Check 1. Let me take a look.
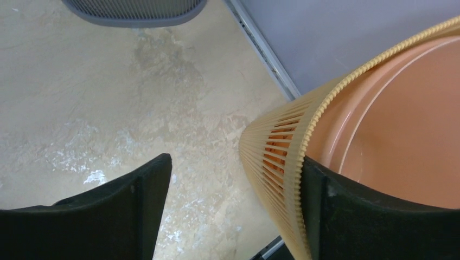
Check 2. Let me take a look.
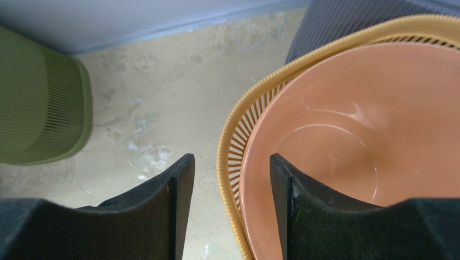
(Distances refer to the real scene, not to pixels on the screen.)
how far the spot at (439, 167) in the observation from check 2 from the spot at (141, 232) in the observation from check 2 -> Close to 23.2 cm.
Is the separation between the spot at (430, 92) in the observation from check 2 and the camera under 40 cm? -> yes
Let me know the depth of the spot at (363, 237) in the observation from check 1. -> 7.0 cm from the camera.
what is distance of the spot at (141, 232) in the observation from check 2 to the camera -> I'd estimate 6.4 cm.
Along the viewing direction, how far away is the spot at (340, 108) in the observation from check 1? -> Maybe 13.7 cm.
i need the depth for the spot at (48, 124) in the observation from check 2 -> I'd say 43.0 cm.
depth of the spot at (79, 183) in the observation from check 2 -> About 51.1 cm from the camera.
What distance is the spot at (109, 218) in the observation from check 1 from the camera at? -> Looks like 7.7 cm.
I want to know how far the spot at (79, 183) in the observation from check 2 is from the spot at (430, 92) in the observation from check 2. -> Looks like 61.3 cm.
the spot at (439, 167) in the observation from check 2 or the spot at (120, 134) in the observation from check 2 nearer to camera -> Should be the spot at (439, 167) in the observation from check 2.
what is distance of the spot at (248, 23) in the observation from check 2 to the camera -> Roughly 51.4 cm.
